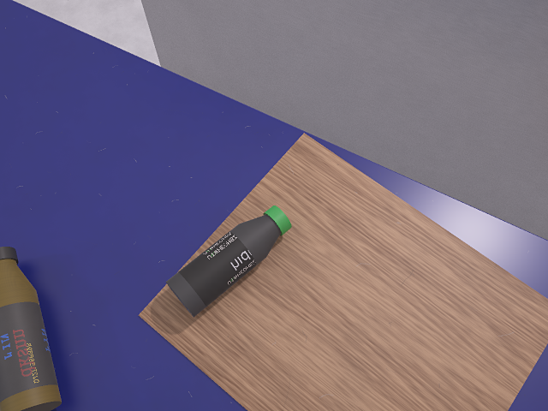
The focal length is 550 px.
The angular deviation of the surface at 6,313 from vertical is 81 deg.
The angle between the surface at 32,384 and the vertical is 59 deg.
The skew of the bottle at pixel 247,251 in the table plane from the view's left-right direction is 41 deg.
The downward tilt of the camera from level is 66 deg.
